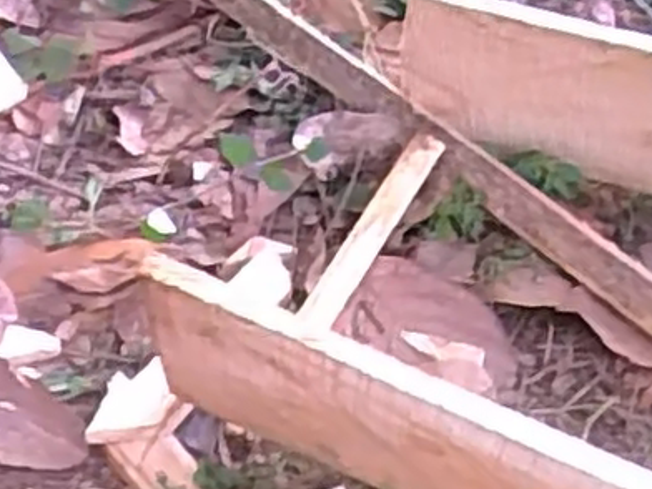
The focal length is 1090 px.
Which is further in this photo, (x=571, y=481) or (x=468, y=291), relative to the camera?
(x=468, y=291)

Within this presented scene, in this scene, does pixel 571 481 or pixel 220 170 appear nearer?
pixel 571 481

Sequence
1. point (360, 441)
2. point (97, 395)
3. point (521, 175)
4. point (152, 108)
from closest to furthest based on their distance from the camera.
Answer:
point (360, 441)
point (97, 395)
point (521, 175)
point (152, 108)

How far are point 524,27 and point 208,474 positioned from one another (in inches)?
12.38

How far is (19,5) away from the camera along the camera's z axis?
2.677 ft

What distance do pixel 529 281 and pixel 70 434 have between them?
0.915 feet

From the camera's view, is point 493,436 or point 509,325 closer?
point 493,436

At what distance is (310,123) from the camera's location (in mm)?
716

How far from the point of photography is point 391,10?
0.843 metres

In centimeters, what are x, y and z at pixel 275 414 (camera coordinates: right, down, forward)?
(-2.5, 8.3, 53.2)

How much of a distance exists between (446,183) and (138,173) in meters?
0.201

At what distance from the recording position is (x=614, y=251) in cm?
64.7

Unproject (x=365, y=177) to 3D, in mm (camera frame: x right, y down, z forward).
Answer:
(25, -43, 698)

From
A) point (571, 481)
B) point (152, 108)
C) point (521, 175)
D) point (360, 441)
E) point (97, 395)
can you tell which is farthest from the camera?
point (152, 108)

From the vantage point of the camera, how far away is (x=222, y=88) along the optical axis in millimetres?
767

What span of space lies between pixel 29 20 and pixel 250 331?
427mm

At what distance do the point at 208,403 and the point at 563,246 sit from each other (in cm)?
24.0

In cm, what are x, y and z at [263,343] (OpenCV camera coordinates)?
(-2.7, 4.3, 47.7)

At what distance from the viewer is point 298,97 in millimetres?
760

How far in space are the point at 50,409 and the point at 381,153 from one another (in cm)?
26.3

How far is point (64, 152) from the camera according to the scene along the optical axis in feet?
2.418

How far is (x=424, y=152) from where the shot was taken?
27.26 inches

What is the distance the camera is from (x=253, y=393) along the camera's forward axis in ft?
1.711
